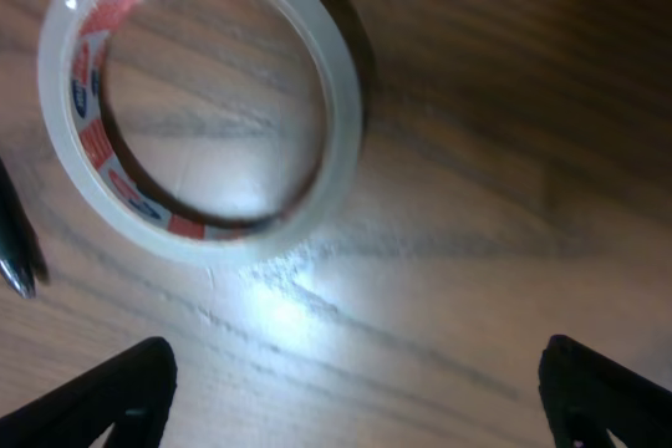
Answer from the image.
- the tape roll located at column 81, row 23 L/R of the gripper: left
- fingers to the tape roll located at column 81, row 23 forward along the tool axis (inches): 2.1
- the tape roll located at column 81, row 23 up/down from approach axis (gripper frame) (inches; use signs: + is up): 3.0
